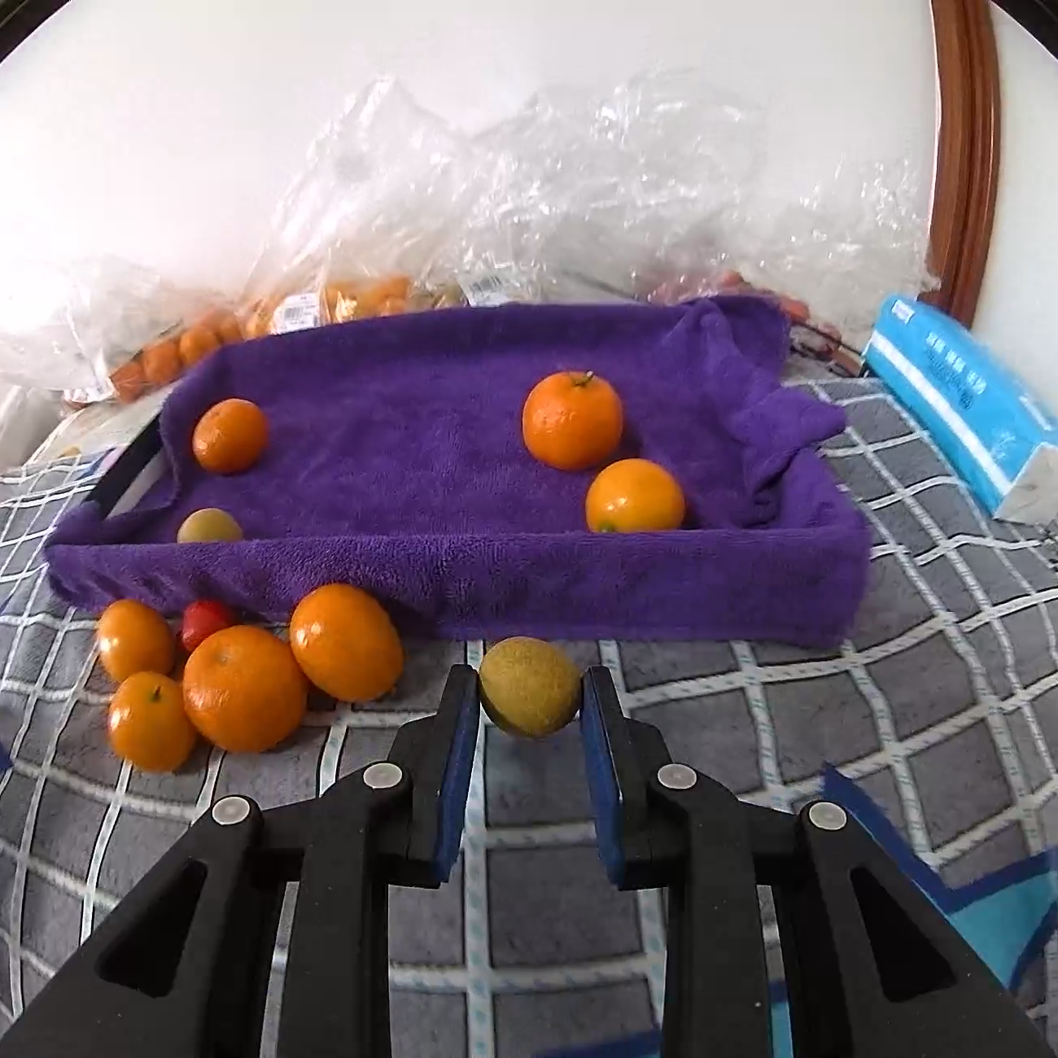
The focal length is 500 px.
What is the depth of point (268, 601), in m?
0.15
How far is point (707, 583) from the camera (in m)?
0.14
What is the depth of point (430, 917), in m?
0.10
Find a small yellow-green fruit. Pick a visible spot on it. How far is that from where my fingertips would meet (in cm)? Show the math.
Where the fingertips would meet: at (534, 693), depth ≈ 12.9 cm
Small yellow-green fruit: at (526, 677), depth ≈ 10.9 cm
Forward = object depth - fingertip depth = 10.9 - 12.9 = -2.0 cm
Right of the fingertips ≈ -0.2 cm
Down from the fingertips ≈ -0.9 cm
Straight-line distance = sqrt(forward^2 + right^2 + down^2) = sqrt((-2.0)^2 + (-0.2)^2 + (-0.9)^2) = 2.2 cm
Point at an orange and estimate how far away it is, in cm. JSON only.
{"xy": [246, 688], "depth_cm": 11.9}
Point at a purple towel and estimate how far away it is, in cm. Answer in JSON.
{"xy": [395, 479], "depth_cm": 21.2}
